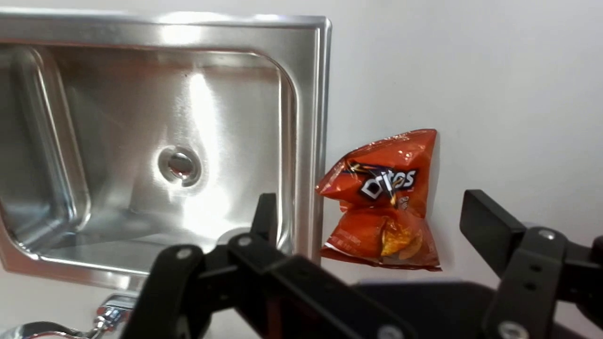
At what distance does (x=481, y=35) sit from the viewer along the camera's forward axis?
11.88 inches

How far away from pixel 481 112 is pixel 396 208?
120mm

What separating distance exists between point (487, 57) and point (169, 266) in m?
0.316

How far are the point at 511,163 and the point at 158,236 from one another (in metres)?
0.511

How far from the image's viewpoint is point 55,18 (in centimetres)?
35.8

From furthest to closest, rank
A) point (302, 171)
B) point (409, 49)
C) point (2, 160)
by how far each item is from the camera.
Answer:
point (2, 160) → point (302, 171) → point (409, 49)

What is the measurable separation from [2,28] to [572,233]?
640mm

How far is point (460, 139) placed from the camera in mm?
337

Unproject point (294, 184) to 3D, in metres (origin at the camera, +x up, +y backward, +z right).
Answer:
(-0.021, -0.395, -0.012)

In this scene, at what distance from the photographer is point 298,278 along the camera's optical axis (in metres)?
0.091

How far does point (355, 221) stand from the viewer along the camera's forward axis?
0.328 metres

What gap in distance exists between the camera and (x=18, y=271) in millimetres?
530

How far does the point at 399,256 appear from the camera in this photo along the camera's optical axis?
0.322m

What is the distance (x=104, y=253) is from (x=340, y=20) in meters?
0.487

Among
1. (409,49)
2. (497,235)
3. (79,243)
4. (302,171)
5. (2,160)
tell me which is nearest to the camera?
(497,235)

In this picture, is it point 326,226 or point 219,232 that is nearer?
point 326,226

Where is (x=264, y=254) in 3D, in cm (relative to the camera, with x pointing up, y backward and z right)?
(-2.7, -10.5, -1.2)

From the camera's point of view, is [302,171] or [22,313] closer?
[302,171]

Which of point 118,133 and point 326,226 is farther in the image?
point 118,133

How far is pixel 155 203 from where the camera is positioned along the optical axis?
0.561 metres

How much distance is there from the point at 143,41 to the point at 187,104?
0.142 meters

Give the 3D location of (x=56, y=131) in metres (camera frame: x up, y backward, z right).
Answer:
(0.052, -0.518, -0.373)

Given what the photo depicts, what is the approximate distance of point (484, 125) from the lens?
0.329 meters
